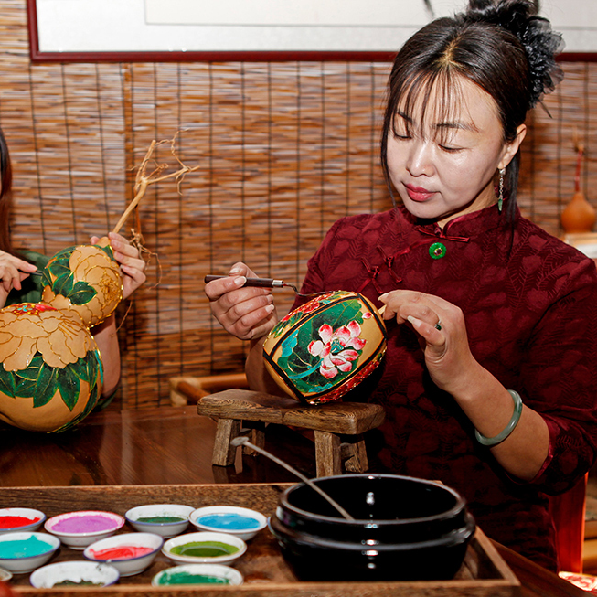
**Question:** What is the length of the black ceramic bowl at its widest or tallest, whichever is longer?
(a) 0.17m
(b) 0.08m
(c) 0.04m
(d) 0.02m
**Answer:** a

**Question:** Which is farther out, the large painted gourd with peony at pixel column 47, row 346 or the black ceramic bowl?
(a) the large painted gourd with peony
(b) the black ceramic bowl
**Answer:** a

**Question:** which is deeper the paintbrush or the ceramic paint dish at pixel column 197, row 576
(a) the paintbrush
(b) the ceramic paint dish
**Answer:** a

